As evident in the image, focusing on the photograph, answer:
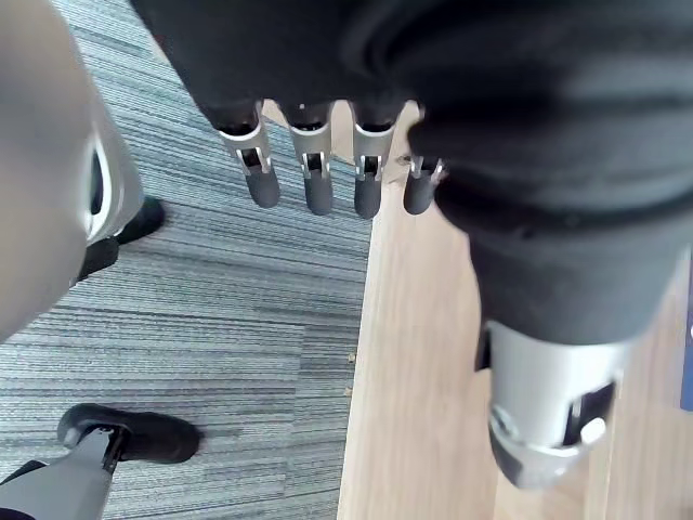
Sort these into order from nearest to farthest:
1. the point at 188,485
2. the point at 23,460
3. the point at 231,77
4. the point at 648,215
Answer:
the point at 648,215
the point at 231,77
the point at 23,460
the point at 188,485

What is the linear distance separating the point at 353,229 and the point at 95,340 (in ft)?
1.53

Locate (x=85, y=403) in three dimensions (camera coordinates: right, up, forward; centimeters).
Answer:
(-39.9, -19.8, 48.1)

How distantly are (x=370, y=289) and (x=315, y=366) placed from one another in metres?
0.19

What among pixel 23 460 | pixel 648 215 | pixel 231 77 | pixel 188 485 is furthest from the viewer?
pixel 188 485

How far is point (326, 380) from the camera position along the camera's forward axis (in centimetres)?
64.9

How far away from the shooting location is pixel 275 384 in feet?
1.98

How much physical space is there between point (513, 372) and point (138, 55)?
696mm

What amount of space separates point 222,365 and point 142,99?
1.482 feet

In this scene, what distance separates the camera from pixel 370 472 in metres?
0.61

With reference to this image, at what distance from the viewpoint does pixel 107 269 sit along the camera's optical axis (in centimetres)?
49.8

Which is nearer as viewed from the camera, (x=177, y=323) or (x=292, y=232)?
(x=177, y=323)

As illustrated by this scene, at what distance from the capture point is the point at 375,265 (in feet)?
2.18

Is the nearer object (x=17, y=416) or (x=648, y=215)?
(x=648, y=215)

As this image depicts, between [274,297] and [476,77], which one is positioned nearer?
[476,77]

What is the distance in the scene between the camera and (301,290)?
2.064 feet

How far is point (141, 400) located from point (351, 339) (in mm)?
368

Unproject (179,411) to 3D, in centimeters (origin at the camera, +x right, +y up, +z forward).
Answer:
(-28.8, -23.2, 53.5)

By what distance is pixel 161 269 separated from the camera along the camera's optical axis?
0.53 meters

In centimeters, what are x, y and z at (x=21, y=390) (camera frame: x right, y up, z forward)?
(-46.6, -16.9, 45.0)

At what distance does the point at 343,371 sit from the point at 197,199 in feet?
1.38

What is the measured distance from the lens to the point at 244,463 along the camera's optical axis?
577mm

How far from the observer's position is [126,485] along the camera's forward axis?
1.642 feet
